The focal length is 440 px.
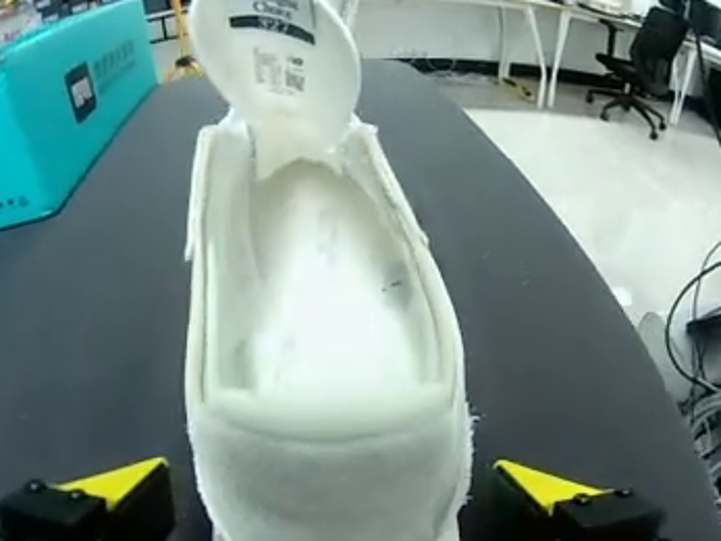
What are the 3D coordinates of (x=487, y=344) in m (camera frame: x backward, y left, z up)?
(-0.217, -0.066, -0.037)

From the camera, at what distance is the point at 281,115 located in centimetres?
16.1

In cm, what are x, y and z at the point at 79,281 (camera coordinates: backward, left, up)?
(-25.4, 18.9, -0.4)

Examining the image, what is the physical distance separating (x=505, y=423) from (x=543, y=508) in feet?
0.372

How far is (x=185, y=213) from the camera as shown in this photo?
1.016 ft

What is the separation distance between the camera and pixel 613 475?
6.28 inches

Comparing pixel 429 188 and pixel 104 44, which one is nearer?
pixel 429 188

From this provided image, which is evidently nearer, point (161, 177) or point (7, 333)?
point (7, 333)

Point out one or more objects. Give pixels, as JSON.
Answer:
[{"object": "shoe", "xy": [323, 325]}]

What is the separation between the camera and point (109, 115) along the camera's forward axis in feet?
1.419

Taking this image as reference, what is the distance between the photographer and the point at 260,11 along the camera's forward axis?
0.136m

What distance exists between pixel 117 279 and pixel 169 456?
0.139 m

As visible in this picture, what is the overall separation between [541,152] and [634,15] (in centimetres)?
209.0

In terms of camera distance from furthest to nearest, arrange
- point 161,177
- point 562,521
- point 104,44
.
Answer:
1. point 104,44
2. point 161,177
3. point 562,521

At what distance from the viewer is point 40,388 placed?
0.619ft

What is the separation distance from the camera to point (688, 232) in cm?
164.9

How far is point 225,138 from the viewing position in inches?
5.42

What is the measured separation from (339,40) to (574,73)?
12.415 ft
